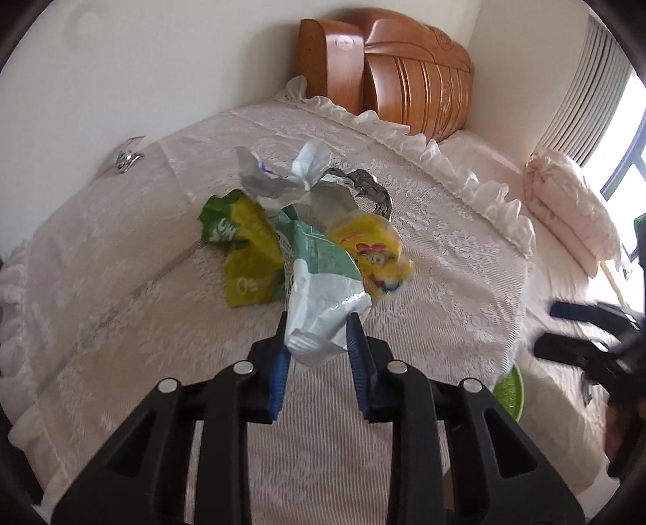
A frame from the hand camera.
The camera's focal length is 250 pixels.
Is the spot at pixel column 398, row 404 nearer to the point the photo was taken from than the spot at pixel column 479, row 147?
Yes

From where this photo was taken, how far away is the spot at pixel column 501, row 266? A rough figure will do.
Around 25 cm

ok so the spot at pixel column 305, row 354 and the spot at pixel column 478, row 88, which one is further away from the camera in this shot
The spot at pixel column 478, row 88

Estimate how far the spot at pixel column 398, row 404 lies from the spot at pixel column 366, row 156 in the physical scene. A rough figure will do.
Around 33 cm

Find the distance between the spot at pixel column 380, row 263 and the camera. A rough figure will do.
Around 17 cm

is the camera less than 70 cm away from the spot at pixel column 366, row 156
Yes

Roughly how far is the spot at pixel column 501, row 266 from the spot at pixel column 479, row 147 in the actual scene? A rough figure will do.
Around 139 cm

